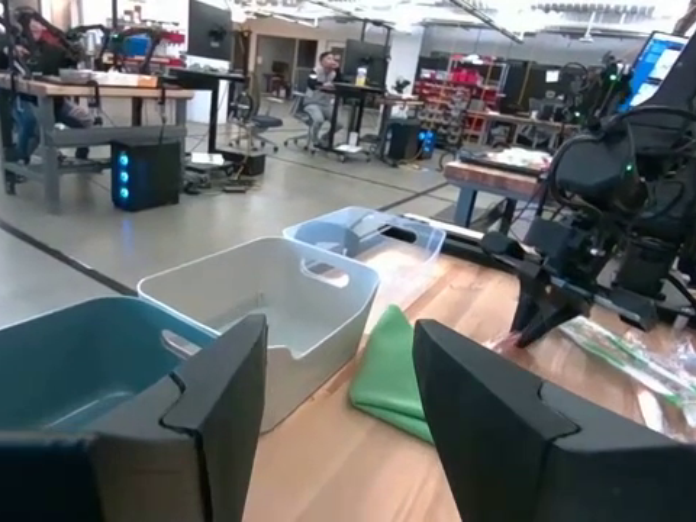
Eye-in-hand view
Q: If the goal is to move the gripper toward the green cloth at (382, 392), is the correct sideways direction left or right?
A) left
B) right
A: B) right
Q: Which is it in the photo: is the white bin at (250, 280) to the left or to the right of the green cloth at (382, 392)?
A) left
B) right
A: A) left
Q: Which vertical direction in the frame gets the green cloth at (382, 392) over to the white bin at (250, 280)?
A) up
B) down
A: A) up
